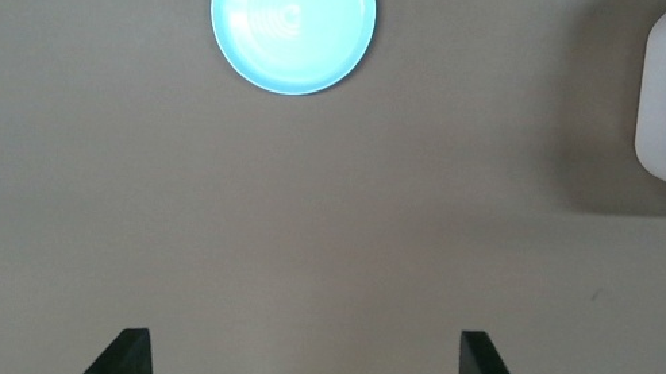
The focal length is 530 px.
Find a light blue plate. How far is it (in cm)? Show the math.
Position in the image: (293, 2)
Edges: (211, 9), (374, 9)
Size in the image = 374 - 211 = 163 px
True size ≈ 18.6 cm
Distance = focal length × true size / size in the image = 530 × 18.6 / 163 = 60.5 cm
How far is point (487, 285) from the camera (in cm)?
65.2
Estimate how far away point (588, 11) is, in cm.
58.9
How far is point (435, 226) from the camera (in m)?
0.642
